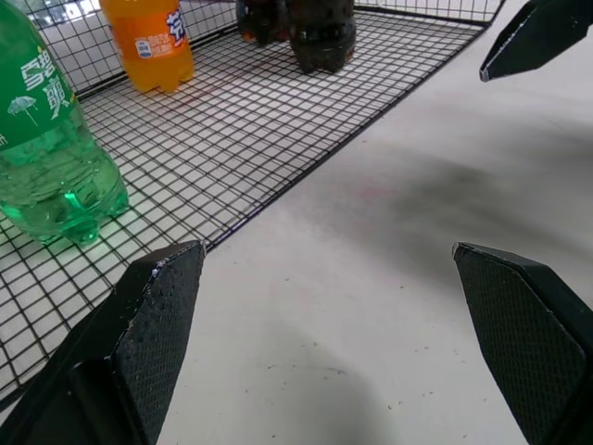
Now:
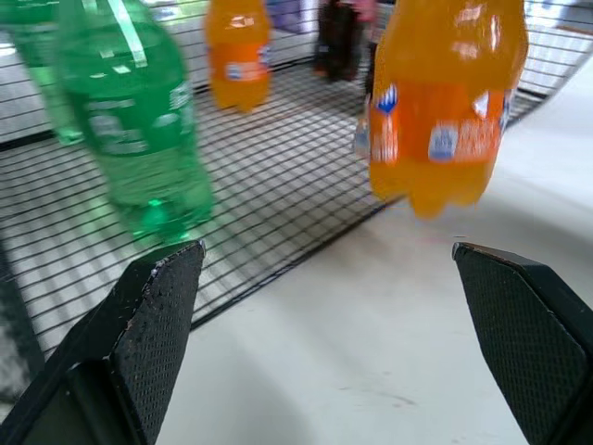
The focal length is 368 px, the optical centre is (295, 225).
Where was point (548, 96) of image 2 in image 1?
[488, 24]
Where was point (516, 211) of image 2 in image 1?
[459, 147]
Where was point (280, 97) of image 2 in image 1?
[209, 69]
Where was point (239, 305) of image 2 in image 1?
hidden
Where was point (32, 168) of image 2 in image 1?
out of view
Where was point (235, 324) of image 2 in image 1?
hidden
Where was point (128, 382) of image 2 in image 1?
on the gripper
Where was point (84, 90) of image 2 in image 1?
out of view
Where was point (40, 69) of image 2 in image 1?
out of view
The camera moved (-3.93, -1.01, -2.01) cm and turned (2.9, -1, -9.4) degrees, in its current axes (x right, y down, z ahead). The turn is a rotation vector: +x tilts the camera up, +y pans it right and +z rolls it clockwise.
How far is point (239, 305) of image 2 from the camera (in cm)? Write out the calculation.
In image 1: hidden, so can't triangulate
Depth ≈ 19.3 cm
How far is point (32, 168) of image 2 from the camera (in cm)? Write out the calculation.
In image 1: out of view, so can't triangulate
Depth ≈ 29.0 cm
